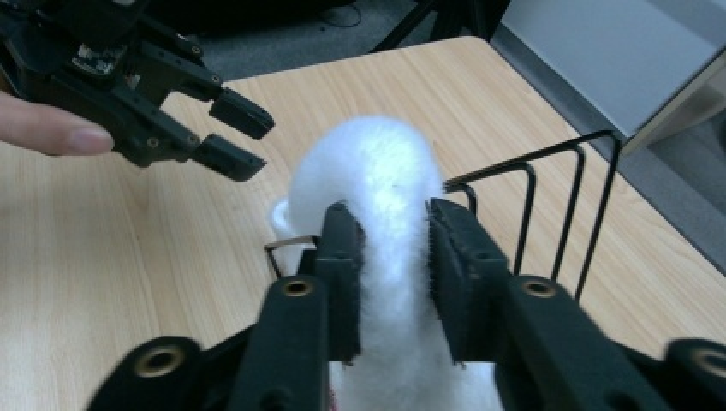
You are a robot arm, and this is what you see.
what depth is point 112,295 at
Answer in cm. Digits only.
27.8
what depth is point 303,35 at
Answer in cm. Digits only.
153.1
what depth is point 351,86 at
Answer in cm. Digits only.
44.2
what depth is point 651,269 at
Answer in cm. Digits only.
35.1
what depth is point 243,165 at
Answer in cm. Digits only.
23.4
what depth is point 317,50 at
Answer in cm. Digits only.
148.6
